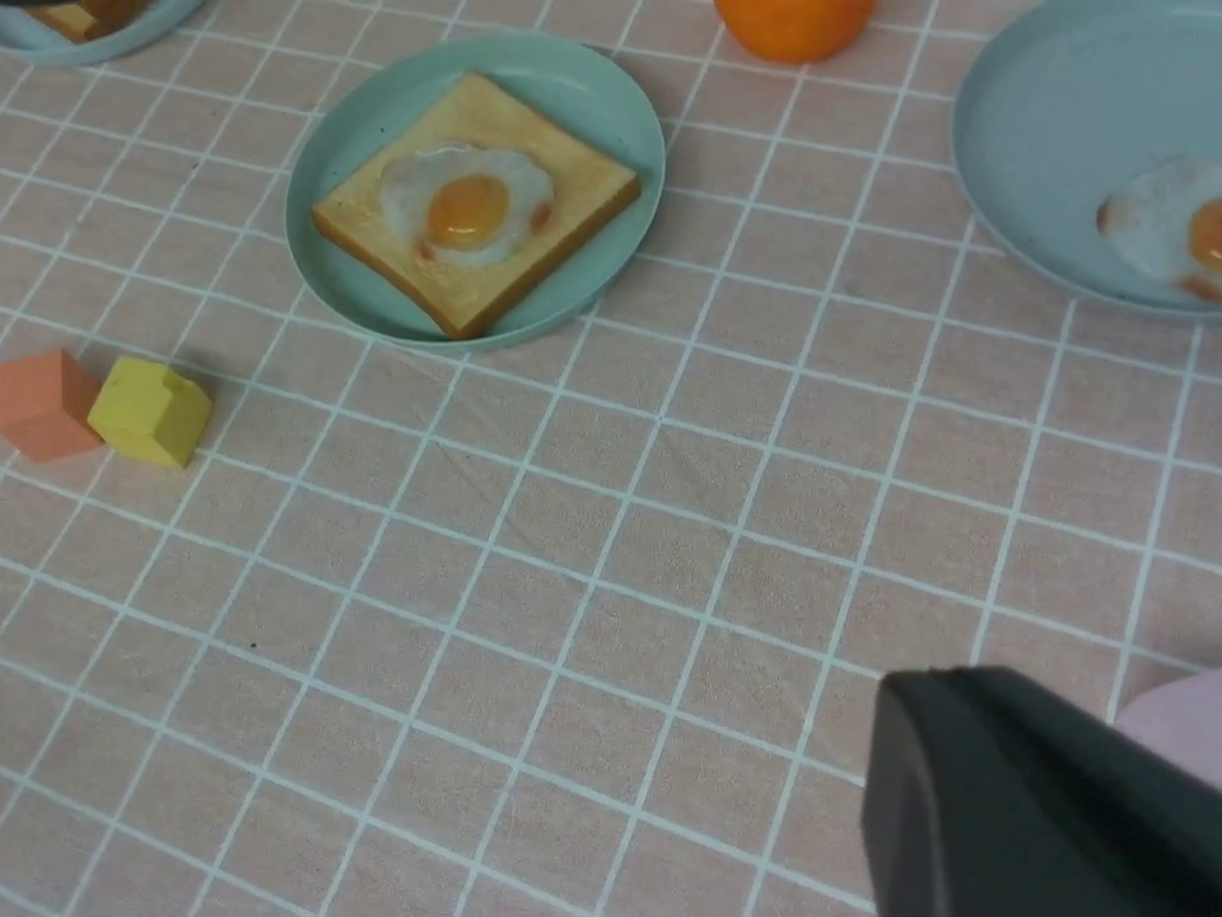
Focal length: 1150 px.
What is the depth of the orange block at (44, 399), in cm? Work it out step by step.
Real size ≈ 4.9 cm
Opposite edges: (34, 356), (59, 457)
Size in pixels = √((59 - 34)² + (457 - 356)²) = 104 px
Depth = focal length · real size / size in pixels = 1150 · 4.9 / 104 = 54.2 cm
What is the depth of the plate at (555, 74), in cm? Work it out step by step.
Real size ≈ 18.8 cm
Opposite edges: (297, 265), (658, 123)
Size in pixels = √((658 - 297)² + (265 - 123)²) = 388 px
Depth = focal length · real size / size in pixels = 1150 · 18.8 / 388 = 55.7 cm
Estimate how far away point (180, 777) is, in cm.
47.2
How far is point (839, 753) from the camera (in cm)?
42.7
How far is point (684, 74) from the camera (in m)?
0.587
